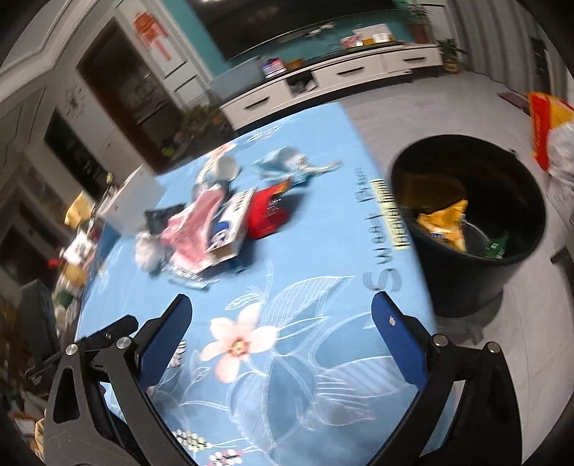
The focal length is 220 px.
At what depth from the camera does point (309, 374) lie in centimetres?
15.8

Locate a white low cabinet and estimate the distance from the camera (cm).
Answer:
[334, 79], 144.2 cm

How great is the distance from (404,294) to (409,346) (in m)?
0.11

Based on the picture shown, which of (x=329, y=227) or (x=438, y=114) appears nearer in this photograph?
(x=329, y=227)

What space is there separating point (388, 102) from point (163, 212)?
1.59 m

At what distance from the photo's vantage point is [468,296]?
0.610 feet

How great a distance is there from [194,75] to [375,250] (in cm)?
232.4

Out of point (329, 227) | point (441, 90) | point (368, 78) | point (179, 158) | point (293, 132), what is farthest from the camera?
point (179, 158)

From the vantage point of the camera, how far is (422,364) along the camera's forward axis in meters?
0.06

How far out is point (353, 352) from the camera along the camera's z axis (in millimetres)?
155

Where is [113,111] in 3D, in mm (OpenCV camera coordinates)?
(-2202, -1570, 1880)

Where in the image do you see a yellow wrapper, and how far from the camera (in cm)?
(445, 224), 28.9 cm

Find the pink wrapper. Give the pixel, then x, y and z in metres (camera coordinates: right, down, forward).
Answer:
(194, 226), at (-0.120, -0.009, 0.278)

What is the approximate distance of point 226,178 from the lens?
42.1cm

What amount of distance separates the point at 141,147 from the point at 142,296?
2924 mm

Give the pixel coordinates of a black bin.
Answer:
(466, 222)

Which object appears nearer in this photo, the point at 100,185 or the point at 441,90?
the point at 441,90

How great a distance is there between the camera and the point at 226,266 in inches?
11.15

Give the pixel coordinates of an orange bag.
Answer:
[545,122]

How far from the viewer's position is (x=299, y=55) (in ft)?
4.94

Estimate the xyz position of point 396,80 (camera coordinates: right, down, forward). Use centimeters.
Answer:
(96.6, -131.4, 138.6)

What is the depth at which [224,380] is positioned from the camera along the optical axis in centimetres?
18.2
